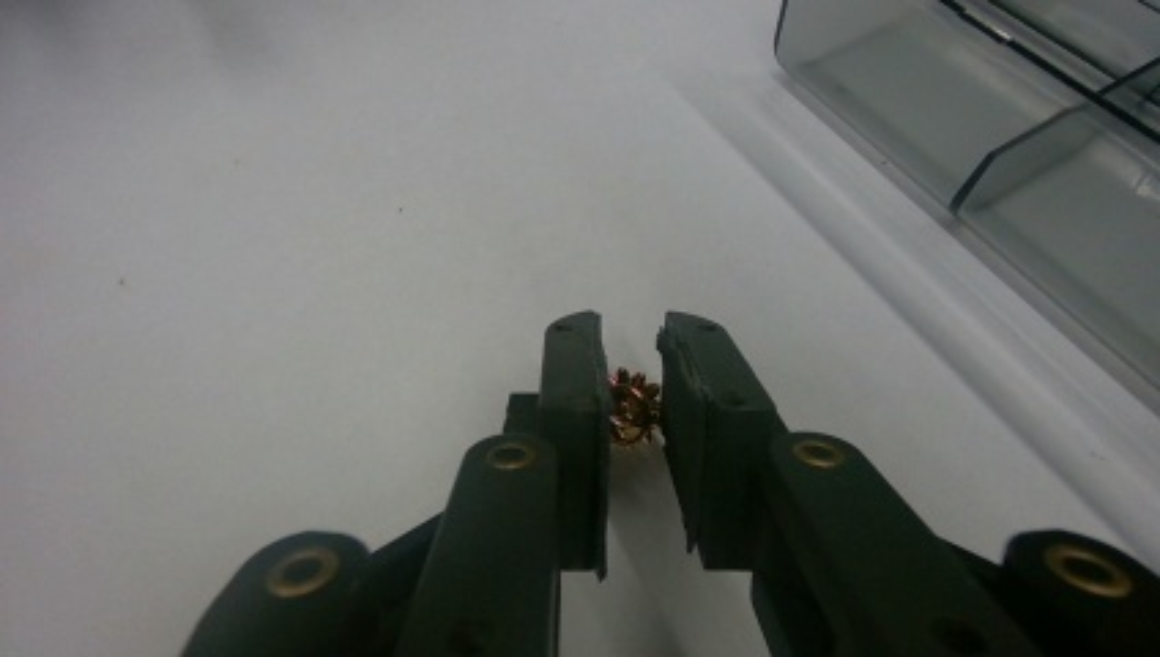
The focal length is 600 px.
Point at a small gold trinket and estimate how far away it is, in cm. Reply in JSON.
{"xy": [633, 392], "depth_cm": 9.8}
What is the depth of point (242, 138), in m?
0.166
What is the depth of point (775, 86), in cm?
16.2
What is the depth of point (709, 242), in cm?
13.9
